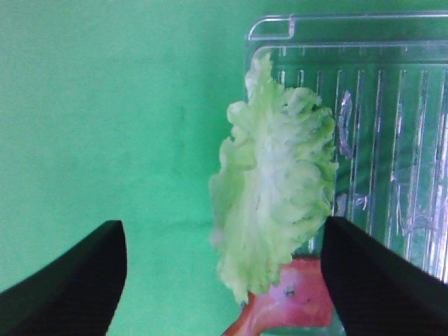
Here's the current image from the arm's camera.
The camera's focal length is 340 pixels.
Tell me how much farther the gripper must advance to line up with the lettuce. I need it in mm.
71
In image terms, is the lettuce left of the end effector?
No.
